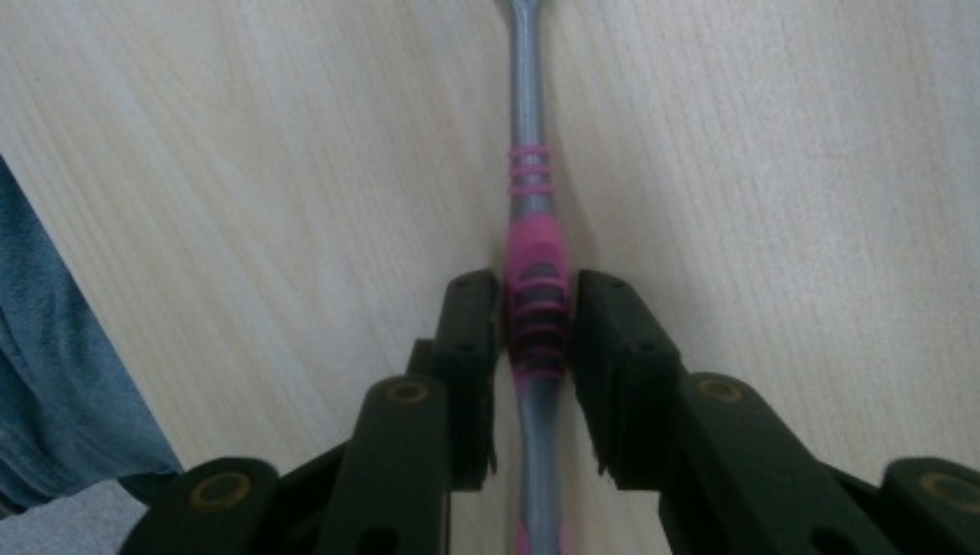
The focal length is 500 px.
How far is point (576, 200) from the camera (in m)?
0.106
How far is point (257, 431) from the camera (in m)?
0.136
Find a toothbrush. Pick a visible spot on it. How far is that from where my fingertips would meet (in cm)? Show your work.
Where the fingertips would meet: pixel (529, 307), depth: about 11.2 cm
Toothbrush: pixel (535, 280), depth: about 8.7 cm
Forward = object depth - fingertip depth = 8.7 - 11.2 = -2.5 cm
Right of the fingertips: about -0.1 cm
Down from the fingertips: about -0.6 cm
Distance = sqrt(forward^2 + right^2 + down^2) = sqrt((-2.5)^2 + (-0.1)^2 + (-0.6)^2) = 2.6 cm
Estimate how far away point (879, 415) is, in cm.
11.1
